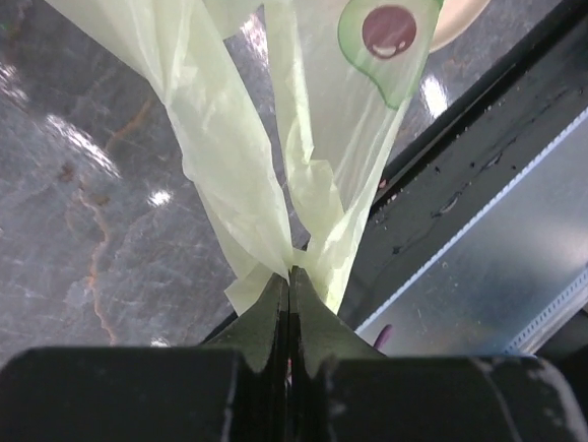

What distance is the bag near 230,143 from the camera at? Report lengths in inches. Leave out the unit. 6.6
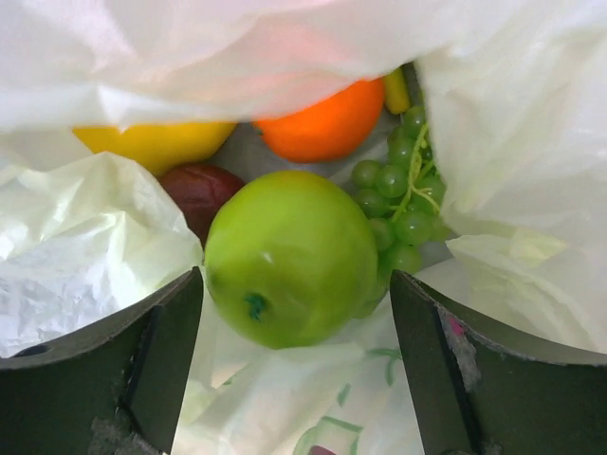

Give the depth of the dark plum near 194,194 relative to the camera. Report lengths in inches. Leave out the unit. 7.4
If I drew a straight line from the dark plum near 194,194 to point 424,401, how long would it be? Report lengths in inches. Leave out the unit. 5.4
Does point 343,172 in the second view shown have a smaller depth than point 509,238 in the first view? yep
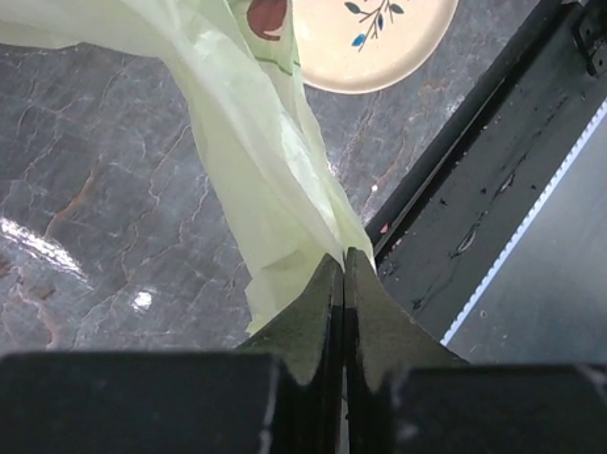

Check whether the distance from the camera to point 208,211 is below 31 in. yep
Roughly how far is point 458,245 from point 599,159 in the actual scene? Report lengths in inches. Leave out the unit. 8.9
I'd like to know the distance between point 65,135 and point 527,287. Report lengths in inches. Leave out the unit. 18.1
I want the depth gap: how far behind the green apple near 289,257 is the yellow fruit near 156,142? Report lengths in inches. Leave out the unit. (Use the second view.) 1.7
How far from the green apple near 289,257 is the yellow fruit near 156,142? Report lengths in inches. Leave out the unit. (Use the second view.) 3.7
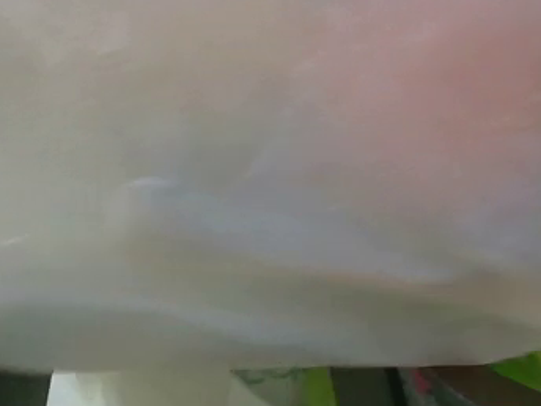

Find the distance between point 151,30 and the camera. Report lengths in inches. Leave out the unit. 4.8
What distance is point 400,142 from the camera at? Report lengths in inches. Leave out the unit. 4.7
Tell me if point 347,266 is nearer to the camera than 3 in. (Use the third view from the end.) nope
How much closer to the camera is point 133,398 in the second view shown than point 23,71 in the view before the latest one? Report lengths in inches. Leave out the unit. 7.7
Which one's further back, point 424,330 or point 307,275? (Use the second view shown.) point 307,275
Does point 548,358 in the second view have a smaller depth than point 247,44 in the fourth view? yep
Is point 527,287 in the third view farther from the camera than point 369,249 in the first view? yep
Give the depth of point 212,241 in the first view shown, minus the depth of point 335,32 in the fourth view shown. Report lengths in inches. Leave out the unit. 7.9
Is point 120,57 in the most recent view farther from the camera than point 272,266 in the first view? nope
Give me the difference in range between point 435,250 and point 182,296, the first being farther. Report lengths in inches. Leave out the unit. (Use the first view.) 5.1
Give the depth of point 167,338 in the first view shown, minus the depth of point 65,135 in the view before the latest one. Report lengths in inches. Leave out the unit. 1.9
